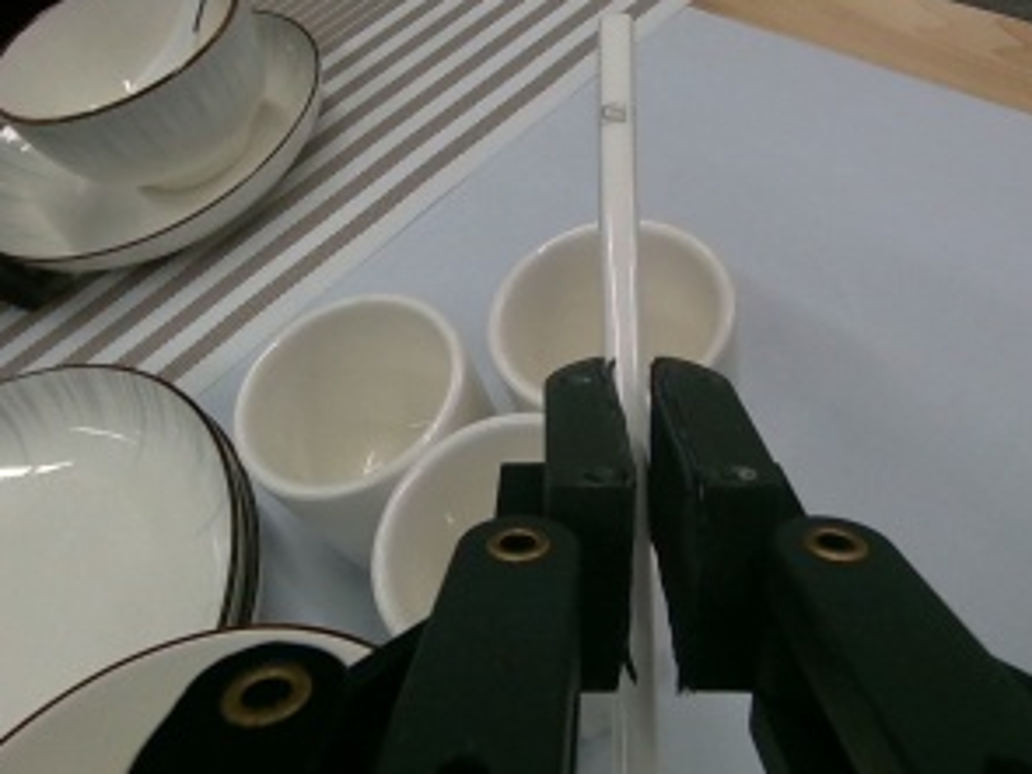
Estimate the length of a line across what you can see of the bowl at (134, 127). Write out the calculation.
True size ≈ 10.3 cm
Edges: (28, 142), (257, 28)
Size in pixels = √((257 − 28)² + (142 − 28)²) = 256 px
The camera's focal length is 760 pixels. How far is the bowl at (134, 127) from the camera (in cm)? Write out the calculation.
Distance = focal length × true size / size in pixels = 760 × 10.3 / 256 = 30.6 cm
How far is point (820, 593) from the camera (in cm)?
6.4
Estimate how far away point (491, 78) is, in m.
0.378
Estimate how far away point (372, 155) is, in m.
0.362
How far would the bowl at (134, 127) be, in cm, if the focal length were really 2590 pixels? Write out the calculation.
Distance = focal length × true size / size in pixels = 2590 × 10.3 / 256 = 104.2 cm
